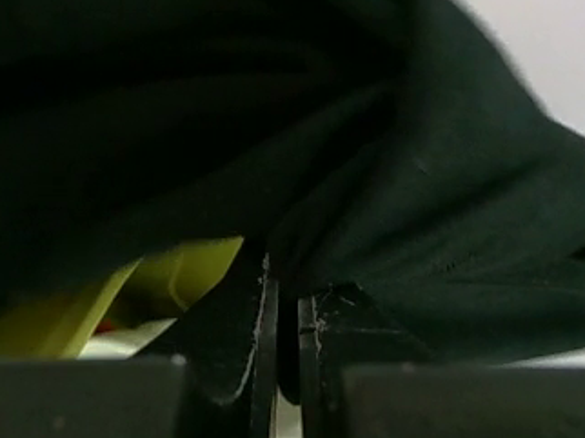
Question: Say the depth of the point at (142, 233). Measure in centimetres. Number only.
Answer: 15.0

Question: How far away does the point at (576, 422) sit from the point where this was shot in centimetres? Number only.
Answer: 3.3

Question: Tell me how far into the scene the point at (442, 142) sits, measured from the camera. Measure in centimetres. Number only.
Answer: 13.0

